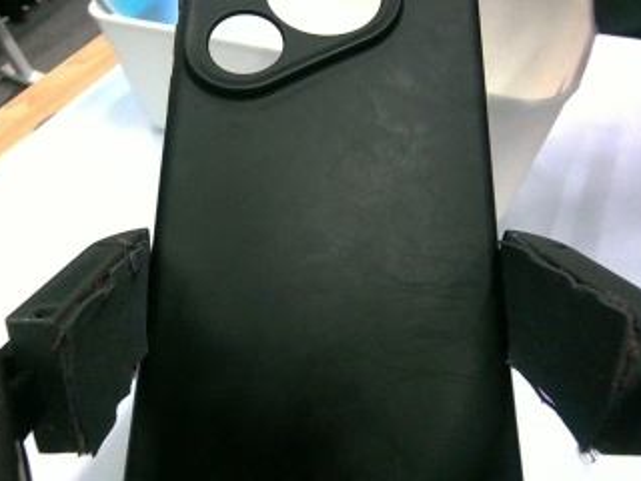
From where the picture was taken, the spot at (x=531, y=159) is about 215 mm away.
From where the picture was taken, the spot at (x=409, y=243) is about 91 mm away.
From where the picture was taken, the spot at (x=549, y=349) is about 78 mm away.
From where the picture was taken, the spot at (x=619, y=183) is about 279 mm away.
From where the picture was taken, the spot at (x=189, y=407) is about 79 mm away.
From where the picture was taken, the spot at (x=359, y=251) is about 89 mm away.
